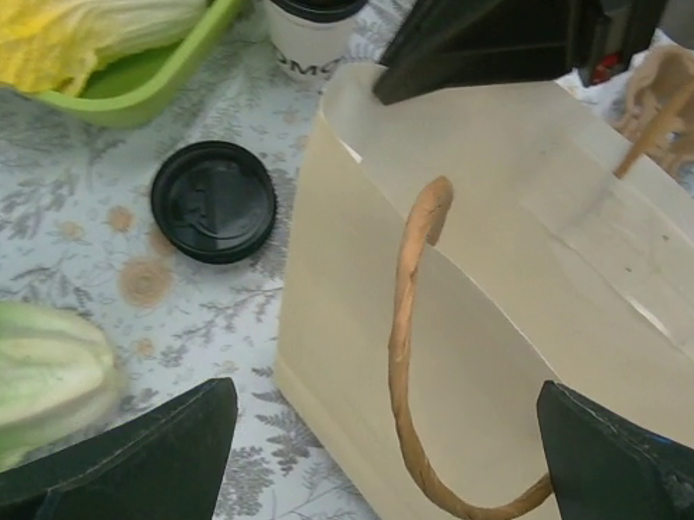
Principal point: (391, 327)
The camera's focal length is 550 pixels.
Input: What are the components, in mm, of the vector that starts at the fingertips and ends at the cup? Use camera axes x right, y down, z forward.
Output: -55, -234, 231
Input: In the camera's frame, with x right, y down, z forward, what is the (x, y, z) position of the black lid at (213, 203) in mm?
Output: -138, -96, 425
